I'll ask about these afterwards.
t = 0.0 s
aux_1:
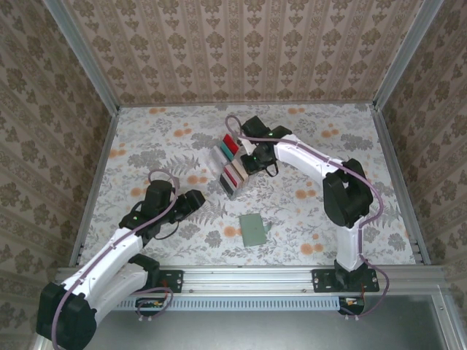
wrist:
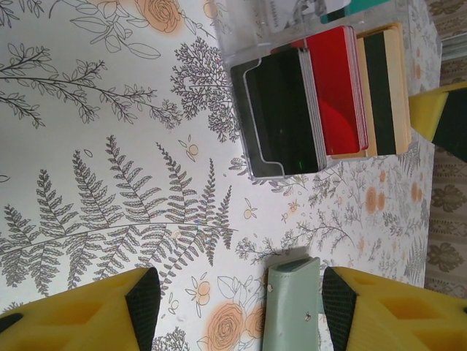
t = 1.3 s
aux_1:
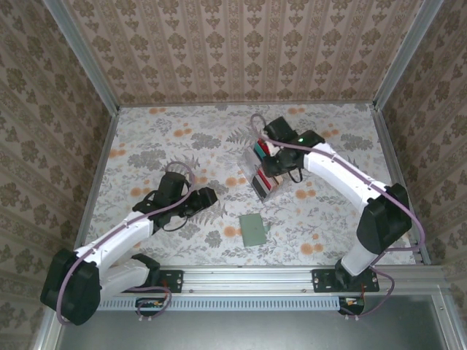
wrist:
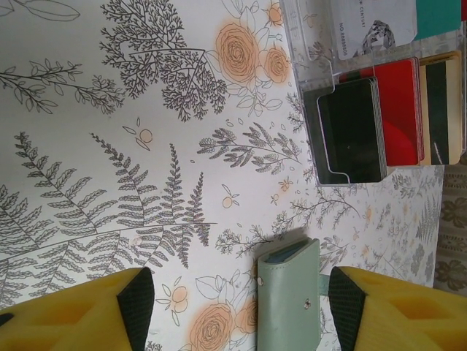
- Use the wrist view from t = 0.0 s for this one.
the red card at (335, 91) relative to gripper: 6.7 cm to the right, 3.9 cm up and 13.3 cm forward
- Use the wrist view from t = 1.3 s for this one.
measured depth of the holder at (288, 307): 22.3 cm
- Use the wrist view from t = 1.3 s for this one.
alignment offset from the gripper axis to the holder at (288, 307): 3.9 cm to the right and 11.9 cm down
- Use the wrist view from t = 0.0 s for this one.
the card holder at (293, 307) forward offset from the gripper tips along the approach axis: 10.4 cm
